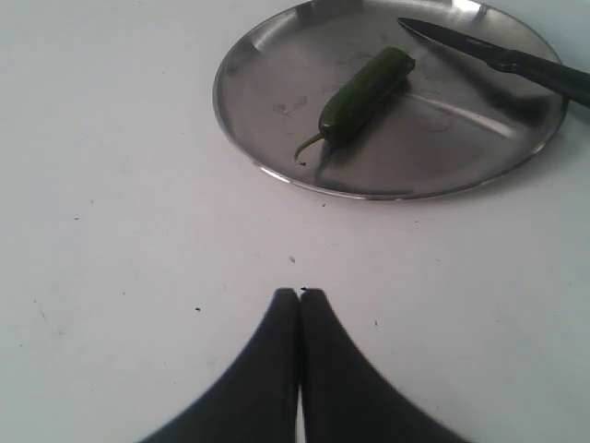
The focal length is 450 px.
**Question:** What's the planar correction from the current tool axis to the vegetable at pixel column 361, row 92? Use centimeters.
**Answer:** 4.7 cm to the right; 3.0 cm up

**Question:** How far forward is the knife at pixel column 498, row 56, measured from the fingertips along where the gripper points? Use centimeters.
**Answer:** 26.1 cm

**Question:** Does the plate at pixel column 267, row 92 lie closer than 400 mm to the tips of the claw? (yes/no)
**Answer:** yes

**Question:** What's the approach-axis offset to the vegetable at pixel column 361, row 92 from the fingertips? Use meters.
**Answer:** 0.233 m

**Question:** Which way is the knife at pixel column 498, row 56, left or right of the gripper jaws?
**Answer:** right

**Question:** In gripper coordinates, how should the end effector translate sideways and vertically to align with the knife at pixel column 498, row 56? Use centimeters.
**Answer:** 15.2 cm to the right; 5.2 cm up

